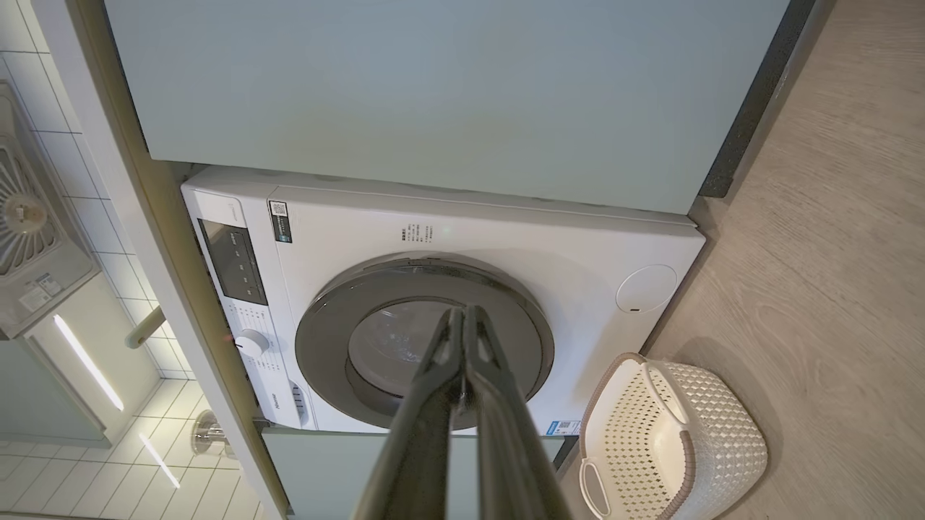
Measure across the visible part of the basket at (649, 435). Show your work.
True size ≈ 32.1 cm
Endpoints: (581, 435), (763, 437)
Size in the image = sqrt((763 - 581)^2 + (437 - 435)^2) = 182 px
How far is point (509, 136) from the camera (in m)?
0.479
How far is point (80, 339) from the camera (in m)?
1.015
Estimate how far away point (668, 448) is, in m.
0.679
